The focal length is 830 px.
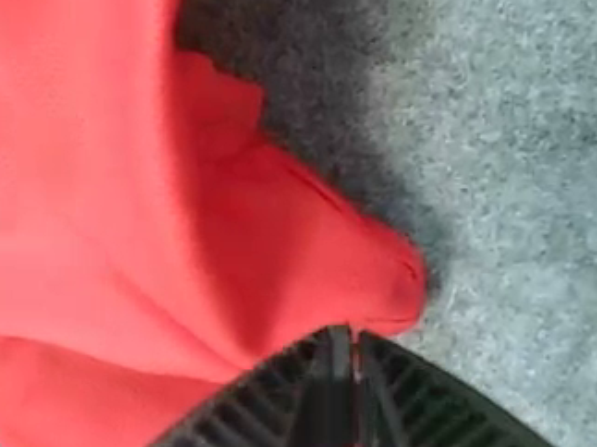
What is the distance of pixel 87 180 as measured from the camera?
0.519 feet

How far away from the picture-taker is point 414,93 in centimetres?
18.3

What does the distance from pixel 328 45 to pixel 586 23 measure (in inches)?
2.25

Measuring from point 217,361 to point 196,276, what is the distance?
2.1 cm

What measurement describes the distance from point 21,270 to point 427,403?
0.108 metres

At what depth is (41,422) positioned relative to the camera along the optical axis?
0.198 metres

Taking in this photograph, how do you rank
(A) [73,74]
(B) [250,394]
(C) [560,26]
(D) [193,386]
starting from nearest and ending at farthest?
(B) [250,394]
(A) [73,74]
(C) [560,26]
(D) [193,386]

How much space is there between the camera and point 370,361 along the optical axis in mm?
124

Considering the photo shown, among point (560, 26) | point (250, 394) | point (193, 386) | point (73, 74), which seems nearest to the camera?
point (250, 394)

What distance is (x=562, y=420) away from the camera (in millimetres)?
183

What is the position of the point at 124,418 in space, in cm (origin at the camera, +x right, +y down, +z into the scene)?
(-3.9, 4.4, 19.8)

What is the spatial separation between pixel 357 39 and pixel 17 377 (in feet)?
0.347

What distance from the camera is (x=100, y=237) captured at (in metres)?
0.164

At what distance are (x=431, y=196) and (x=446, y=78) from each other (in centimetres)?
2.7

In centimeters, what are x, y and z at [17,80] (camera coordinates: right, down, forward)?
(-5.0, -2.6, 15.6)

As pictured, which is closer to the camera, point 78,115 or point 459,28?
point 78,115

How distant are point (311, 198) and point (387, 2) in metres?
0.049

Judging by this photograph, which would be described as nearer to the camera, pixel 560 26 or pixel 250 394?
pixel 250 394

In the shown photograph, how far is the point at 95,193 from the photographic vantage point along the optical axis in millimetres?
157

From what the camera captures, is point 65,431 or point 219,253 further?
point 65,431

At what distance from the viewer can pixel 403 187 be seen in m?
0.187

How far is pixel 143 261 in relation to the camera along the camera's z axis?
0.153m

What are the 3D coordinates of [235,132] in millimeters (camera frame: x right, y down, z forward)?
(-13, -19, 172)
